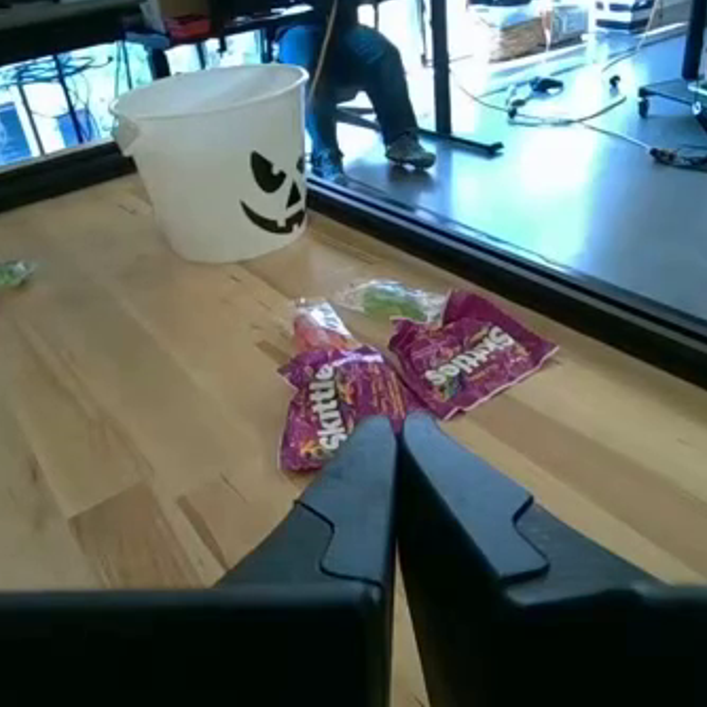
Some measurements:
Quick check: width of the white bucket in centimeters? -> Approx. 11.6 centimeters.
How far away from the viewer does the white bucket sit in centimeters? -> Approx. 45.0 centimeters.
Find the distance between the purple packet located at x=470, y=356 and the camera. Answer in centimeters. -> Approx. 36.4 centimeters.
